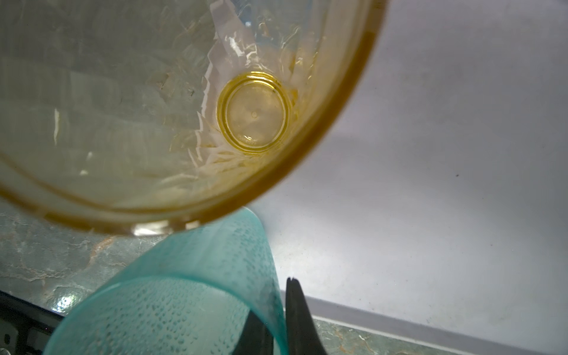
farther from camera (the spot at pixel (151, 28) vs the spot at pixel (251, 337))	the spot at pixel (151, 28)
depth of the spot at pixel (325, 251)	6.9 inches
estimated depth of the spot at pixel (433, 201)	6.5 inches
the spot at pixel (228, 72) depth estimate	6.6 inches
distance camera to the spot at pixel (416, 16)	6.0 inches
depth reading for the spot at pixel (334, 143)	6.5 inches
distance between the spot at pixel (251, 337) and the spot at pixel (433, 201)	6.8 inches
